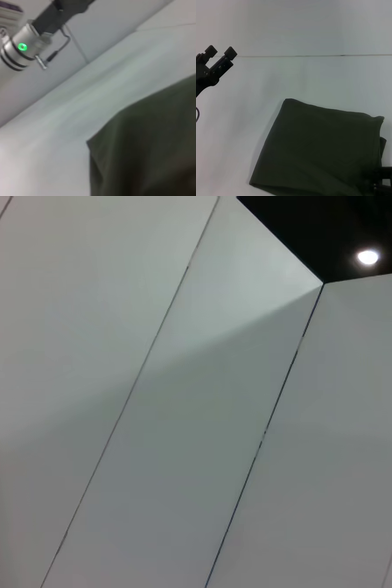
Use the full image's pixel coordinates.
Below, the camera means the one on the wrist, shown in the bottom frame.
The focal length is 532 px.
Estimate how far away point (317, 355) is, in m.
1.258
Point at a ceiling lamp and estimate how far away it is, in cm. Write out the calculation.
Position in the image: (368, 256)
Endpoints: (356, 258), (380, 258)
Apparent size = 380 - 356 = 24 px
Real size ≈ 14.3 cm
Distance = focal length * real size / apparent size = 532 * 14.3 / 24 = 317.0 cm
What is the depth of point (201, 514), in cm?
116.6
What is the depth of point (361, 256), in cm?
337.7
